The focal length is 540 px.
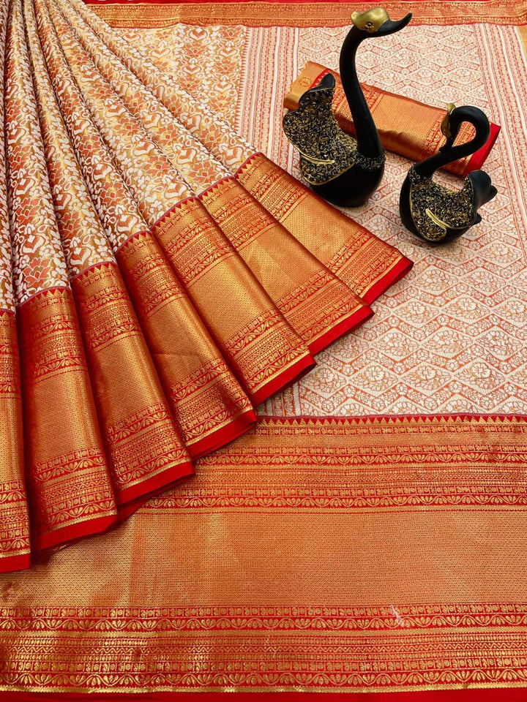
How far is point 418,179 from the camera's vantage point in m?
1.26

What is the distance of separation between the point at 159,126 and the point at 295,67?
0.70 metres

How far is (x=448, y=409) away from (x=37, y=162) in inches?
42.3

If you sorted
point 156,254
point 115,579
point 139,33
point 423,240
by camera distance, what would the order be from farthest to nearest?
point 139,33 > point 423,240 > point 156,254 > point 115,579

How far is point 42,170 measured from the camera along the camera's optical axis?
124 cm

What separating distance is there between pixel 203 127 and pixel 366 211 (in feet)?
1.59

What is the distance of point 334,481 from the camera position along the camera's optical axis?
103 centimetres

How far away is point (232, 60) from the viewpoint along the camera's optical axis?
1.85 metres

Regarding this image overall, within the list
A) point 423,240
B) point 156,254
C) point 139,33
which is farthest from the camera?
point 139,33

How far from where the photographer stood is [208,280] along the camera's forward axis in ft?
3.77

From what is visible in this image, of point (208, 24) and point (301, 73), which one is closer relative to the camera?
point (301, 73)

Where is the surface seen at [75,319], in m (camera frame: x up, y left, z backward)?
(0.06, 0.37, -1.07)

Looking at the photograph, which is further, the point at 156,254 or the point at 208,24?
the point at 208,24

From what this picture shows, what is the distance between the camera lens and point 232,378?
103cm

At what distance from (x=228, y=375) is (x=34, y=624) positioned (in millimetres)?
532

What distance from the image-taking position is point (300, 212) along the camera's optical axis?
131 centimetres

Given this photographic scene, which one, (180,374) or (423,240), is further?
(423,240)

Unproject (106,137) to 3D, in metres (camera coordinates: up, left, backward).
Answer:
(0.54, 0.39, -1.35)

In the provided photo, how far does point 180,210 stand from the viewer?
4.00 feet

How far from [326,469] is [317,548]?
0.50ft

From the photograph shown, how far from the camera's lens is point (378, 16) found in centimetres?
107

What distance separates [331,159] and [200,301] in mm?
481

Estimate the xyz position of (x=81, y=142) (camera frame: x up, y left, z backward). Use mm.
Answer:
(516, 449, -1329)
